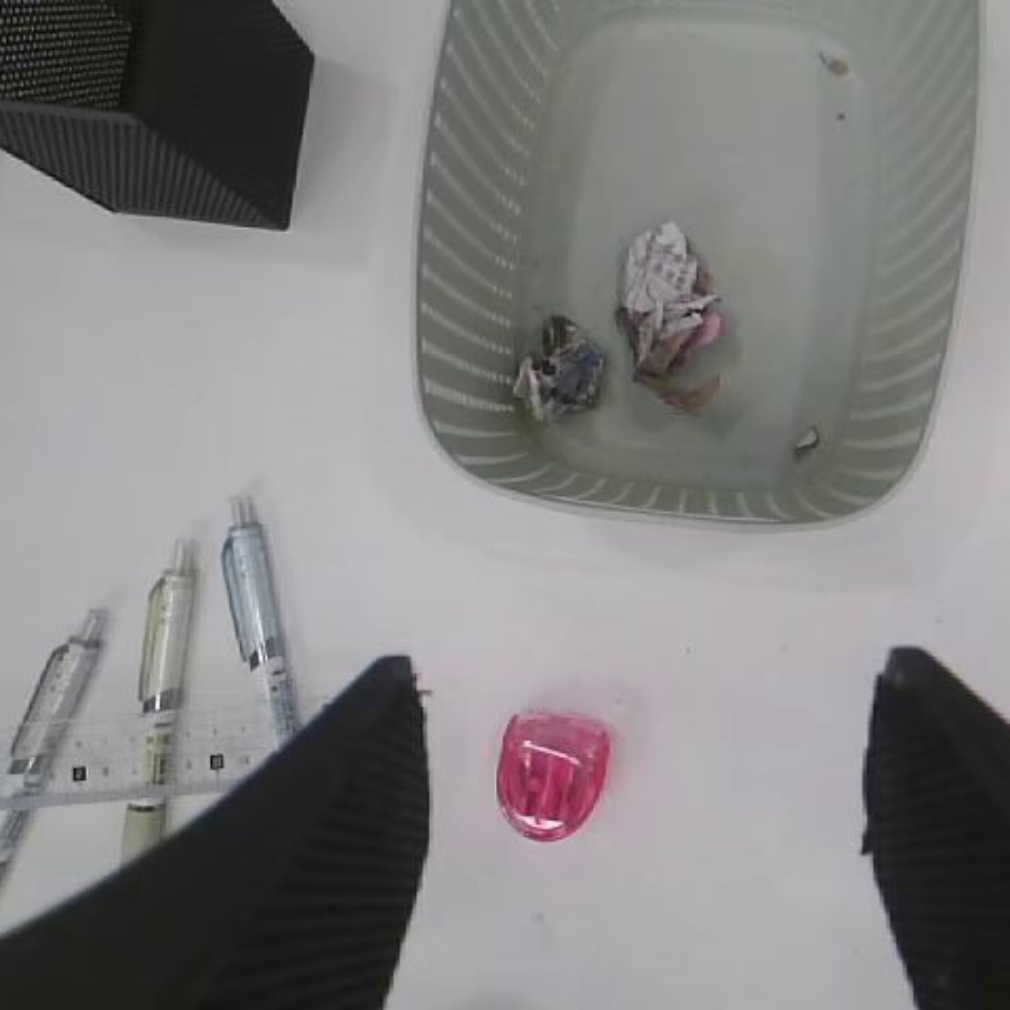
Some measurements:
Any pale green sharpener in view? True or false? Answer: False
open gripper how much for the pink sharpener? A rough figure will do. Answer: 4 cm
